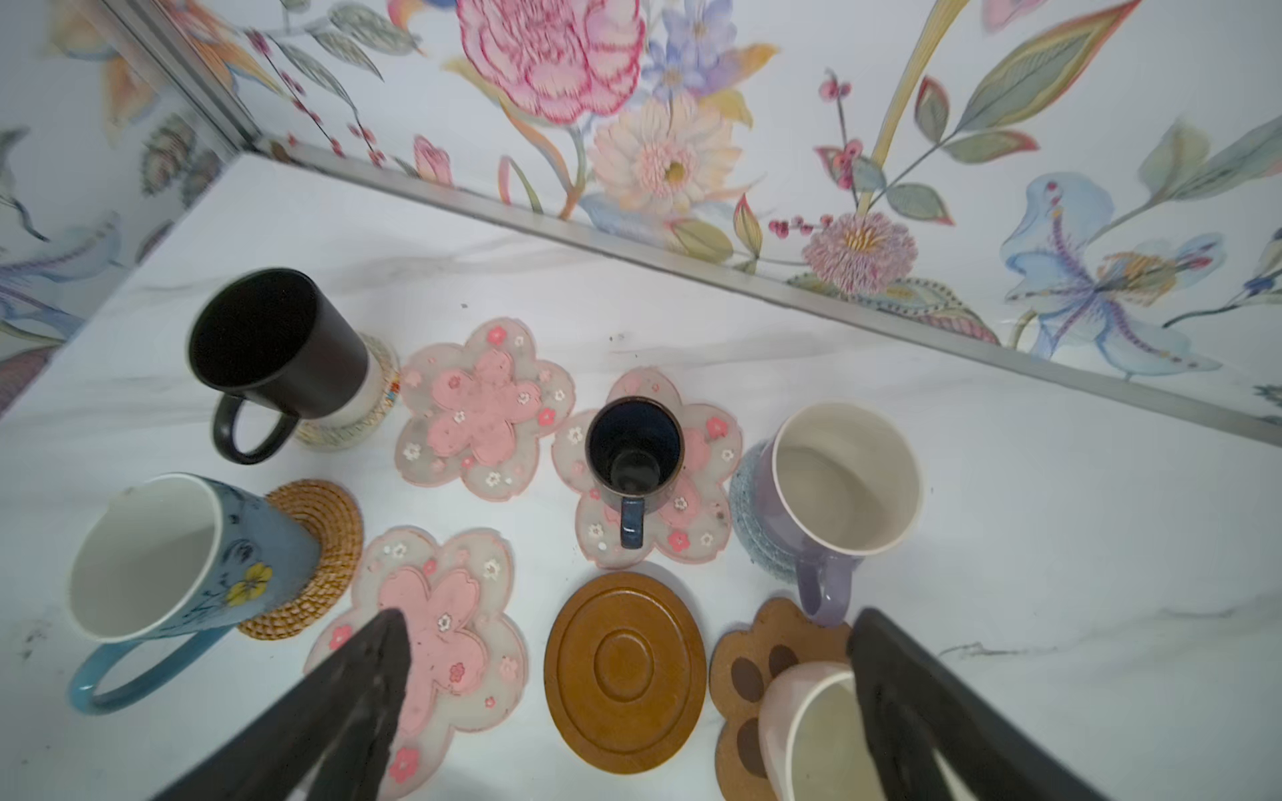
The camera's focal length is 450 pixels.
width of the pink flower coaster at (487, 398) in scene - 0.148 metres
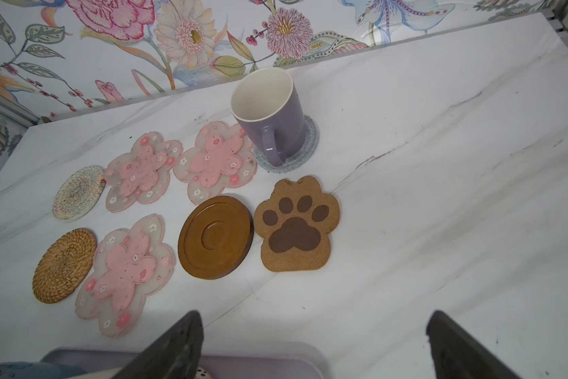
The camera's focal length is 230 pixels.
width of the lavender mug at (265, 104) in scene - 0.078 metres
